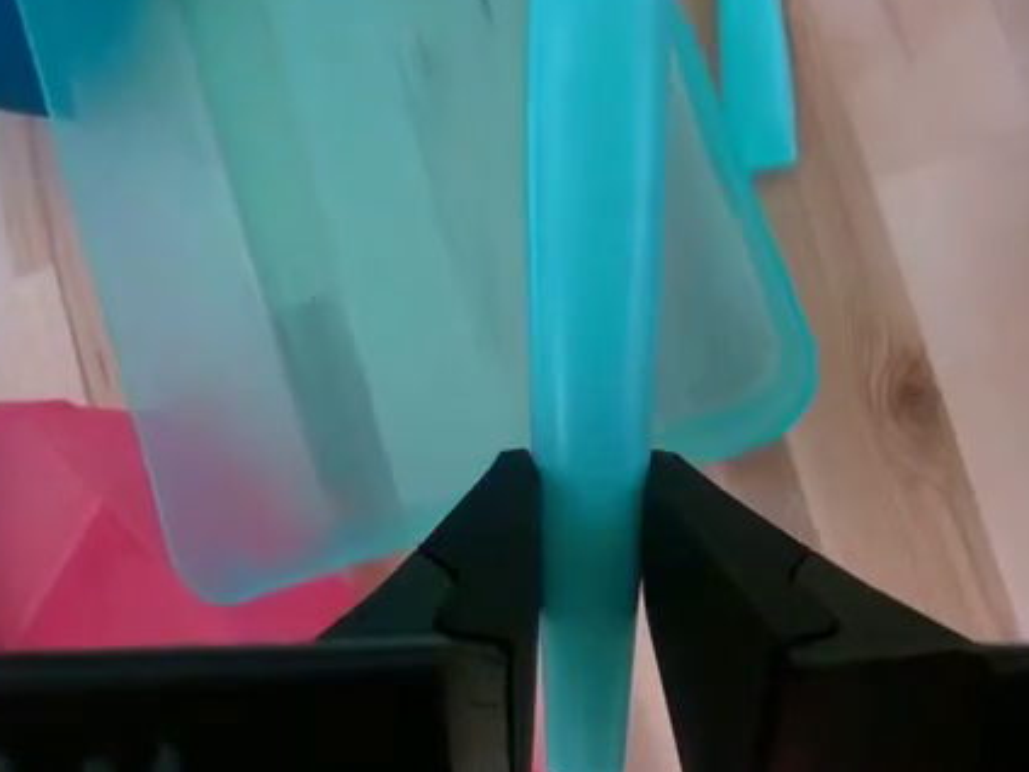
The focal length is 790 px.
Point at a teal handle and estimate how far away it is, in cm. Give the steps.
Location: (598, 52)
Edges: (531, 345), (654, 348)
Span in the image = sqrt((654 - 531)**2 + (348 - 345)**2) = 123 px
True span ~ 1.5 cm
Depth = focal length * true span / span in the image = 790 * 1.5 / 123 = 9.6 cm
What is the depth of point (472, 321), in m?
0.266
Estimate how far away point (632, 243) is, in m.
0.092
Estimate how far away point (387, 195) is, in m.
0.276
